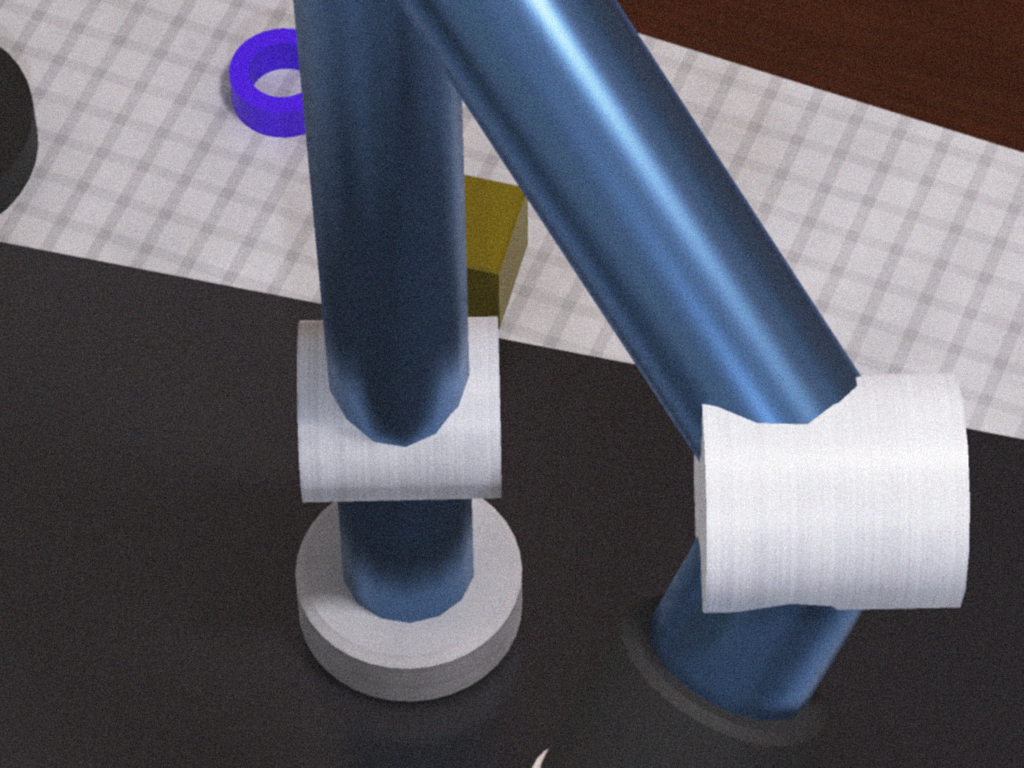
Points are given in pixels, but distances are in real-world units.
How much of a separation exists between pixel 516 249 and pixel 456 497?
24.0 cm

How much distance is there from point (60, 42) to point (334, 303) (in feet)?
1.534

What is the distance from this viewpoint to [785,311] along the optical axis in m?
1.258

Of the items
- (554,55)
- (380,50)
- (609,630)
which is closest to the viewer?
(554,55)

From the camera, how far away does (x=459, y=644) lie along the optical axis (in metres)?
1.728

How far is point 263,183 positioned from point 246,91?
44mm

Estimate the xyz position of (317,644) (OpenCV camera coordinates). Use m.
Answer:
(-0.082, 0.109, 1.747)

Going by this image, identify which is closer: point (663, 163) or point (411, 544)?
point (663, 163)

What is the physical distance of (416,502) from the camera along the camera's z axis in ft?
5.444

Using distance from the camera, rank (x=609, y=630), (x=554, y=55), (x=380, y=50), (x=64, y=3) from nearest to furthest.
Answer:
(x=554, y=55) < (x=380, y=50) < (x=609, y=630) < (x=64, y=3)

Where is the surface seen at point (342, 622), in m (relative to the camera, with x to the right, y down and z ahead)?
(-0.071, 0.099, 1.734)

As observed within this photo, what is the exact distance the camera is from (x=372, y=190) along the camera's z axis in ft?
4.729

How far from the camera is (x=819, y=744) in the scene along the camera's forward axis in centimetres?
173.9

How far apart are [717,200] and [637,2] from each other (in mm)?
1817

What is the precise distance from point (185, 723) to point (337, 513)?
4.31 inches

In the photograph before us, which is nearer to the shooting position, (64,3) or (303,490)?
(303,490)

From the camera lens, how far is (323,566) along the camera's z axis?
1.749 meters

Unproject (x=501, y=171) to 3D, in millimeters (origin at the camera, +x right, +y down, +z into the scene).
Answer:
(-5, -98, 1913)

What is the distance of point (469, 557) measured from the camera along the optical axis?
1.727 meters

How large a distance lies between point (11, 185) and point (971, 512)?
461 mm

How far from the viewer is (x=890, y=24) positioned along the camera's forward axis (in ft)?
9.997

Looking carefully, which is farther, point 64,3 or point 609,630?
point 64,3

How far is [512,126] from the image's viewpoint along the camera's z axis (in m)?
1.257
